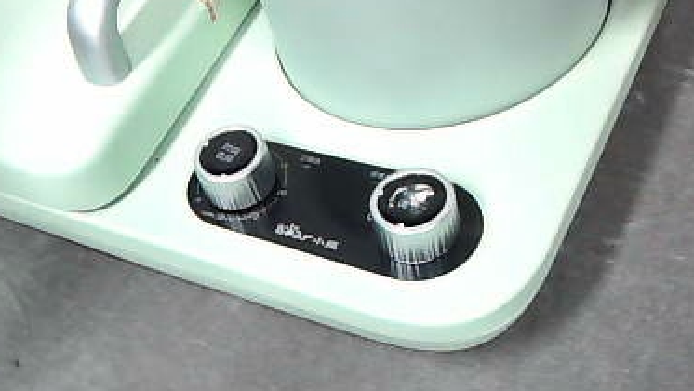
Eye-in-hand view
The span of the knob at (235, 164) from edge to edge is 0.03m.
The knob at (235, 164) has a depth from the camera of 0.36m.
